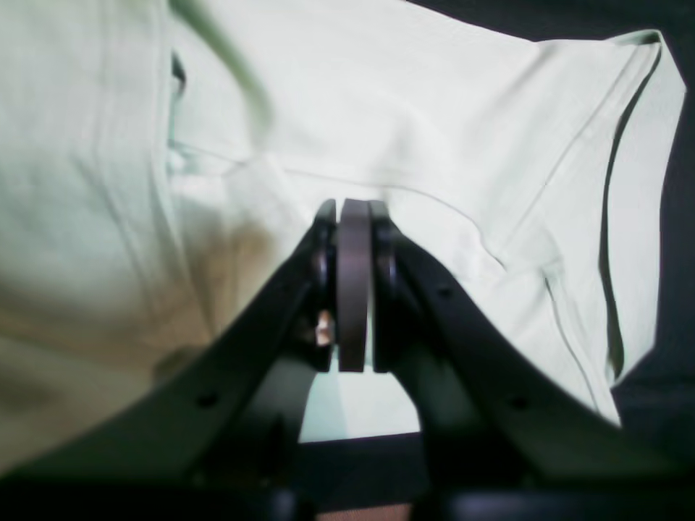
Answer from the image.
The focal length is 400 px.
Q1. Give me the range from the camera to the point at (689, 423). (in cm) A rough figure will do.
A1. 26 centimeters

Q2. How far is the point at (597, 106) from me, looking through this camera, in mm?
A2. 220 millimeters

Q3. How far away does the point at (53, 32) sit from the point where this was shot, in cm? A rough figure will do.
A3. 16 centimeters

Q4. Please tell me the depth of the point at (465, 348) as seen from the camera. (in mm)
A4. 68 millimeters

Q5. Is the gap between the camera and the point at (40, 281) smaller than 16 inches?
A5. yep

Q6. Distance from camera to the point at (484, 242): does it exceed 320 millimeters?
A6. nope

